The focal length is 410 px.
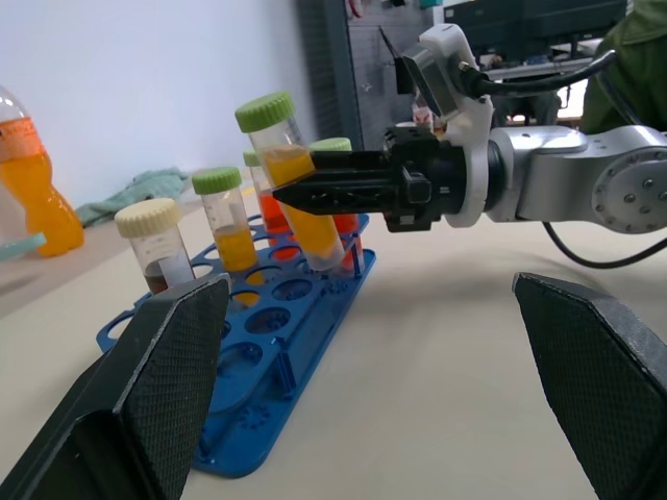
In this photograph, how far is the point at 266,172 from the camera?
0.881 ft

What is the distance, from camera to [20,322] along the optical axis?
43.1cm

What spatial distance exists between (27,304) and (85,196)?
33.8 cm

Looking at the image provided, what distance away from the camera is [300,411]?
0.24 metres

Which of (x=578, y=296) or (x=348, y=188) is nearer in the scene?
(x=578, y=296)

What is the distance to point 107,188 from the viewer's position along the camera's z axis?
2.558 ft

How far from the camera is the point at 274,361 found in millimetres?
243

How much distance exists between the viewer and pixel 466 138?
0.834 ft

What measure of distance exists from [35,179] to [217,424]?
0.52 m

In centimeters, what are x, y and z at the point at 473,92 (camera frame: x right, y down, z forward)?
(7.8, -8.9, 22.9)

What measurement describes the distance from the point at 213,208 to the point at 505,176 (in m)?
0.20

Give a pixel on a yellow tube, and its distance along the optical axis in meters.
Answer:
(225, 227), 0.307 meters

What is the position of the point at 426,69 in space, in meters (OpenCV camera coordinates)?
(0.053, -0.104, 0.235)

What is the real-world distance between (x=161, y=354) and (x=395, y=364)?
0.712ft

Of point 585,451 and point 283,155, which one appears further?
point 283,155

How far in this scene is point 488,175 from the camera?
0.26 m

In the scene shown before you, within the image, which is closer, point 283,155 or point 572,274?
point 283,155

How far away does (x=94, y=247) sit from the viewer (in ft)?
2.00
